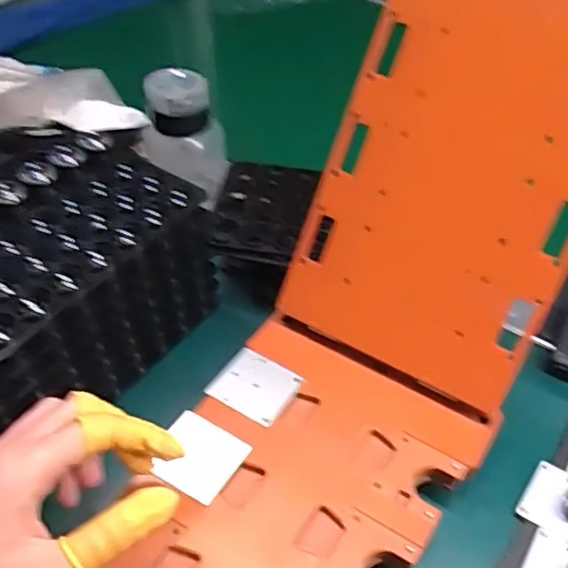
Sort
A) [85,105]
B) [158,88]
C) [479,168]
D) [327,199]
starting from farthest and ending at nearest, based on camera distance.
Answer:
[85,105], [158,88], [327,199], [479,168]

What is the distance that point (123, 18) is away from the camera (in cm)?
85.0

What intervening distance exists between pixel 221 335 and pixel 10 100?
1.035 feet

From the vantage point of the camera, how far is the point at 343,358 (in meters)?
0.401

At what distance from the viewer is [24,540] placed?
255 mm

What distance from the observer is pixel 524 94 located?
345 millimetres

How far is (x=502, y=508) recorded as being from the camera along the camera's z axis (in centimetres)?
35.7

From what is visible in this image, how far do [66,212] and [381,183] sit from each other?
19.6cm

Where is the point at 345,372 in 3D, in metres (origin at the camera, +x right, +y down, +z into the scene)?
(0.041, 0.059, 0.395)

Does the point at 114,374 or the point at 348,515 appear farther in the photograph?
the point at 114,374

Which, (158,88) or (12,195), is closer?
(12,195)

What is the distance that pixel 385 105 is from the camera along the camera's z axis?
1.244 ft

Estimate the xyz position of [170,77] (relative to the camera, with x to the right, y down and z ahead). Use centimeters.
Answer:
(-8.3, -15.1, 48.6)

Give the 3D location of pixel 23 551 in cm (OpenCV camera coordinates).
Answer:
(-10.9, 11.2, 25.3)

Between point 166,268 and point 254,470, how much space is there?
149 millimetres

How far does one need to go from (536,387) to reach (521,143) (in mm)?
176

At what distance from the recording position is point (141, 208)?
0.404 metres

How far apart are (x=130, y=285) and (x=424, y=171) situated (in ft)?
0.635

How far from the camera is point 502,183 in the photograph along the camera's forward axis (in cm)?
35.4

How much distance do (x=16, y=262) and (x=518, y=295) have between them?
0.960 ft

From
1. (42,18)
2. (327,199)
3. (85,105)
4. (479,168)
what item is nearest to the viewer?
(479,168)

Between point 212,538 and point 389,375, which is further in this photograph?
point 389,375

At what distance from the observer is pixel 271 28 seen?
37.23 inches
